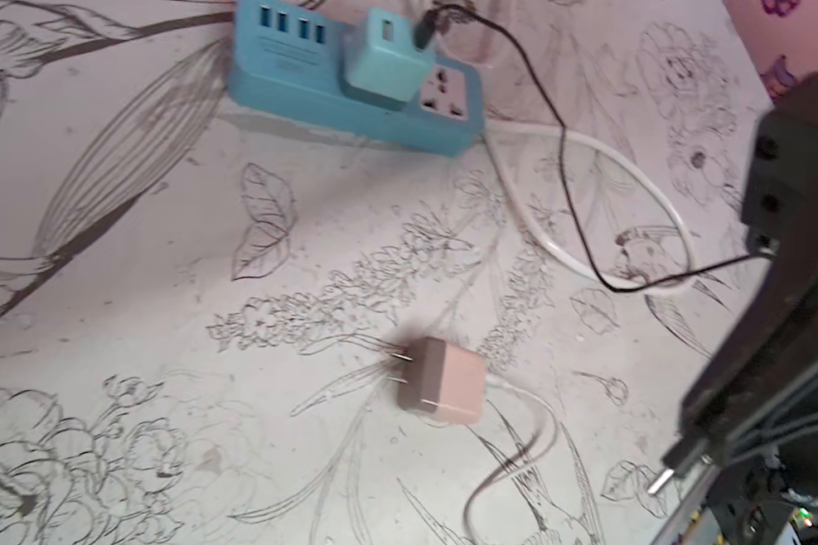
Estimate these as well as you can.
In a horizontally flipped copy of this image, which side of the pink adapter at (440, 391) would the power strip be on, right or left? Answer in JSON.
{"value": "right"}
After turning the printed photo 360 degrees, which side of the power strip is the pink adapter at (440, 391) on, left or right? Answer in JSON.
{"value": "right"}
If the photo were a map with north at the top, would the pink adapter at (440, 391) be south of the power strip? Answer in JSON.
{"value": "yes"}
